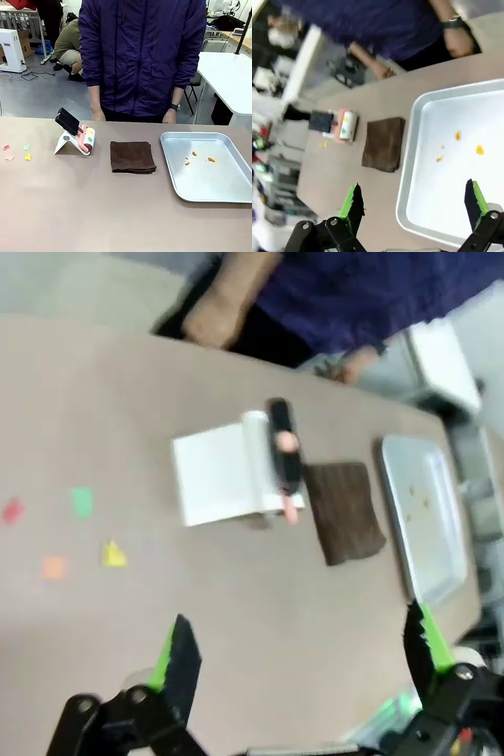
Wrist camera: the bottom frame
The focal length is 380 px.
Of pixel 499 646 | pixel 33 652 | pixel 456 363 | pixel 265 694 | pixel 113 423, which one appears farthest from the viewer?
pixel 499 646

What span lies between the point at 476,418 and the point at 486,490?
1.578m

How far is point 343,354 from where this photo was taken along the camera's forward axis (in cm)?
72.8

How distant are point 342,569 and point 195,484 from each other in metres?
0.287

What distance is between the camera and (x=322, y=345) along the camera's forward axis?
0.665 meters

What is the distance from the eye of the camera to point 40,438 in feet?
1.108

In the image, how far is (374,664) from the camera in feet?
1.904

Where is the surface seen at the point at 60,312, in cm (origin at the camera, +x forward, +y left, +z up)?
(115.1, 71.2, 70.3)

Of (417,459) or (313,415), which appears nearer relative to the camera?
(313,415)

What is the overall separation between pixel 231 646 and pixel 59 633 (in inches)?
7.84

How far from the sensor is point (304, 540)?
21.15 inches

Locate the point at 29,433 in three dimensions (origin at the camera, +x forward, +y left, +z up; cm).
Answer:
(33.1, 22.3, 7.2)

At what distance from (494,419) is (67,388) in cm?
380.1

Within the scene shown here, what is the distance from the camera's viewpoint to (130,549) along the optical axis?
0.377 meters

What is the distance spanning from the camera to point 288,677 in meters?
0.463

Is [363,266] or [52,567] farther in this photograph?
[363,266]

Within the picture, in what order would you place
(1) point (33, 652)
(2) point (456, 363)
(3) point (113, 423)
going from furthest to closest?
1. (2) point (456, 363)
2. (3) point (113, 423)
3. (1) point (33, 652)

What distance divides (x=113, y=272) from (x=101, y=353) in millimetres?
1292

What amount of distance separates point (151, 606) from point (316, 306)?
0.521 metres

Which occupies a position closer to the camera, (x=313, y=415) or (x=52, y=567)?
(x=52, y=567)

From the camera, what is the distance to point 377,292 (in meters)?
0.519

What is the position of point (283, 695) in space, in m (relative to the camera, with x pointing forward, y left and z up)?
(0.450, -0.037, -0.249)

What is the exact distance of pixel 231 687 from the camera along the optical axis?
1.342 feet
